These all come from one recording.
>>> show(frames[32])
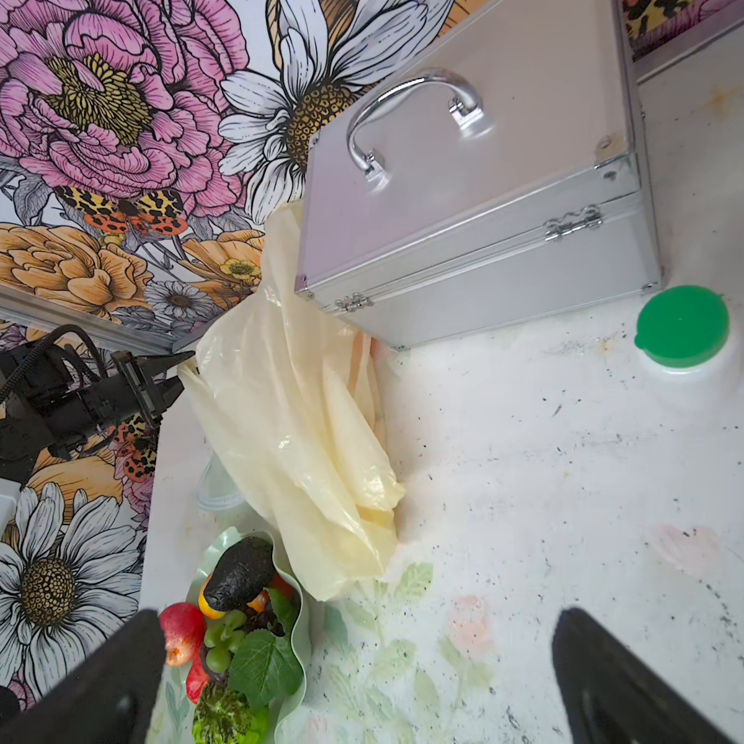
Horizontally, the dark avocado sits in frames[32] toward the left.
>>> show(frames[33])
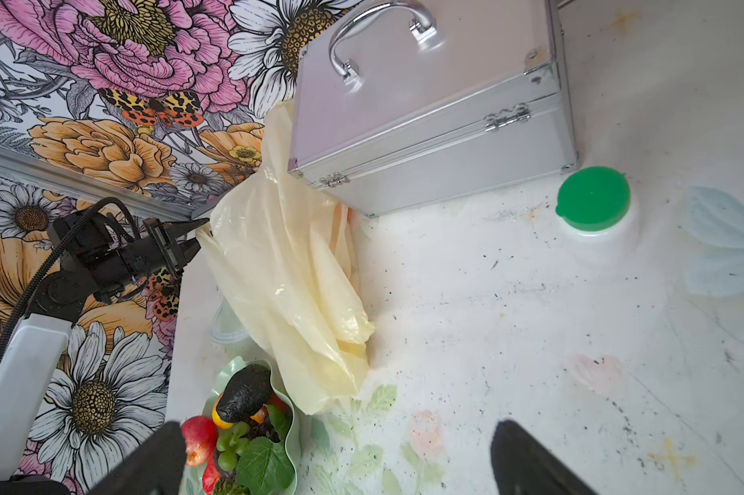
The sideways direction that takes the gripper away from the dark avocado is right.
